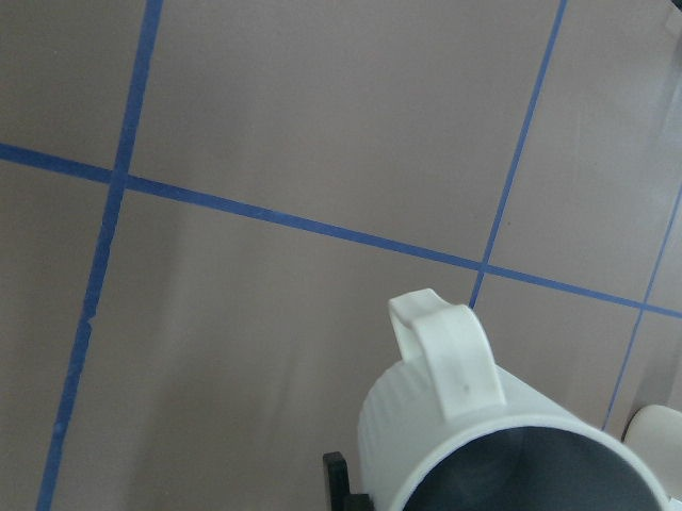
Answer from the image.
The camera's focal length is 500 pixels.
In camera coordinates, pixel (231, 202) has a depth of 39.0 cm.
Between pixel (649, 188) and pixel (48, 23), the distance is 75.9 cm.
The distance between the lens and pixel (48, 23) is 30.3 cm.
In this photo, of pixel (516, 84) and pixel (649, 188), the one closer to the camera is pixel (516, 84).
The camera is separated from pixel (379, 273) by 48.5 cm.
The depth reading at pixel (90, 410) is 36.5 cm.
